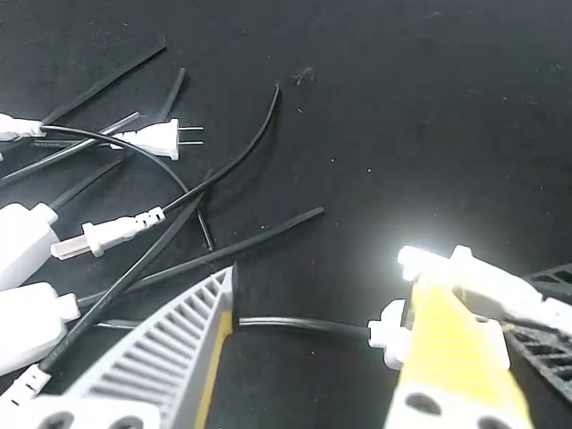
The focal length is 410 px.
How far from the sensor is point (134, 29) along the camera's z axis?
306 mm

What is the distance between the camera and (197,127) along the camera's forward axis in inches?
10.14

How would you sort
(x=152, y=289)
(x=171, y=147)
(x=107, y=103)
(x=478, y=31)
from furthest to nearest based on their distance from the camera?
(x=478, y=31), (x=107, y=103), (x=171, y=147), (x=152, y=289)

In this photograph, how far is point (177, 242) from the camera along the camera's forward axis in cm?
21.4

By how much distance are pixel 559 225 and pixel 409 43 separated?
170 millimetres

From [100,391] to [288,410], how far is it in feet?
0.390

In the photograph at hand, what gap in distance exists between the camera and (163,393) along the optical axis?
0.255 ft

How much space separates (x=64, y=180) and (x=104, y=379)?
0.181m

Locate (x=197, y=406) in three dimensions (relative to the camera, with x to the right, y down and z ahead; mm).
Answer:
(-16, 42, 87)

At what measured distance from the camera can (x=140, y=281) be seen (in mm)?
193

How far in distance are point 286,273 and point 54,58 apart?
225mm

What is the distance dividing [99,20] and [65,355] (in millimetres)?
251

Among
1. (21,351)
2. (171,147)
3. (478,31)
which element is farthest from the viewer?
(478,31)

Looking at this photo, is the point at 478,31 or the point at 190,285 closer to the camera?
the point at 190,285

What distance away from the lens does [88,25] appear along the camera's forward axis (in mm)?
307

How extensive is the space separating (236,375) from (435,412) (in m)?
0.127

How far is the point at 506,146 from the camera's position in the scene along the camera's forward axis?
10.36 inches

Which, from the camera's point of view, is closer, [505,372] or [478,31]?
[505,372]

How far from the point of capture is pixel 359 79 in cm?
29.0

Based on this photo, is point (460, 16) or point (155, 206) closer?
point (155, 206)

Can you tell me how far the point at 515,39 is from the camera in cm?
32.2

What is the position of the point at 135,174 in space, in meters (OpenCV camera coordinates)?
(-0.081, -0.019, 0.235)

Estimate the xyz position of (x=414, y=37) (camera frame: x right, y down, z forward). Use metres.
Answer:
(0.108, -0.132, 0.318)
